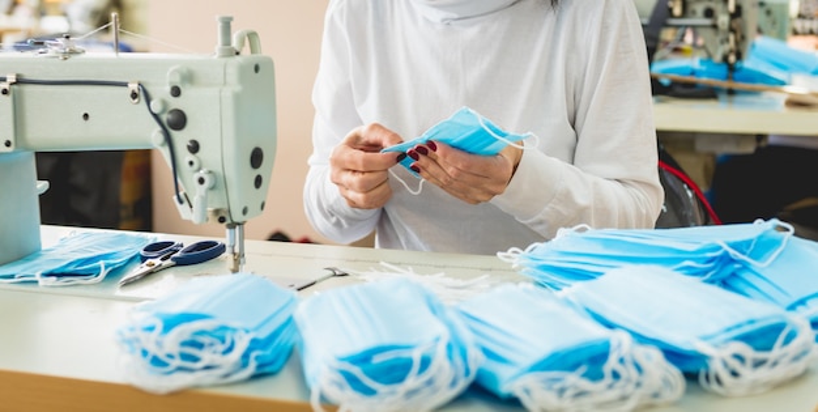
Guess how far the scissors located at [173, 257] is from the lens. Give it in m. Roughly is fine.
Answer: Around 1.86m
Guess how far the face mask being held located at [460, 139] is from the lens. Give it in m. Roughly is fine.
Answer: Around 1.79m
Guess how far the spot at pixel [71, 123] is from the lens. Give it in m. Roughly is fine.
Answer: Around 1.76m
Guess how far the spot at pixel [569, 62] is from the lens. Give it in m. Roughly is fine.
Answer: Around 2.11m
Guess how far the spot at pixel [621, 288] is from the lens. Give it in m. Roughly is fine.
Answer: Around 1.50m
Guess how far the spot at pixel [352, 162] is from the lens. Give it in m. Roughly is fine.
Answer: Around 1.93m
